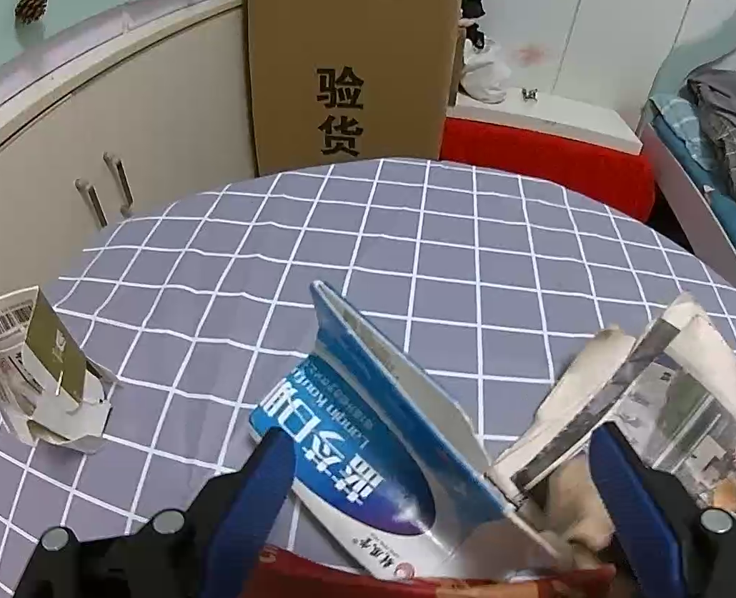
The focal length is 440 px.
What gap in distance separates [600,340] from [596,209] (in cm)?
17.1

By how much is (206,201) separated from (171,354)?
14.0 cm

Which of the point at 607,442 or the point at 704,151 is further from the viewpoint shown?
the point at 704,151

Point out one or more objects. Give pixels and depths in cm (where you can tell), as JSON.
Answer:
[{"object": "blue toothpaste box", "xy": [366, 452], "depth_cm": 15.7}, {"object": "torn small carton", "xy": [44, 374]}]

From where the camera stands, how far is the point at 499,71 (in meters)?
1.224

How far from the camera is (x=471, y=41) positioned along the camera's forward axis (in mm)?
1195

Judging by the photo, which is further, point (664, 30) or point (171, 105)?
point (664, 30)

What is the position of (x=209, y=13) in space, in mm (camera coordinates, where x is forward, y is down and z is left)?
(685, -549, 331)

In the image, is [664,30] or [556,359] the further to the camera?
[664,30]

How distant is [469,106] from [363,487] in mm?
1319

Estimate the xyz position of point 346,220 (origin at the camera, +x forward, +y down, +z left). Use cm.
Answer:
(29.8, -5.4, 1.5)

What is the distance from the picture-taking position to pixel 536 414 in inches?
7.65

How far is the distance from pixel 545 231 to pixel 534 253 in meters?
0.029

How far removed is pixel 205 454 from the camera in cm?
18.3

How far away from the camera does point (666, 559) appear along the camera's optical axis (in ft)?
0.179

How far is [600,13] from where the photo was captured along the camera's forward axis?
1.139 metres

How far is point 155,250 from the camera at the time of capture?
27.7 centimetres

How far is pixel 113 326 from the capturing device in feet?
0.764
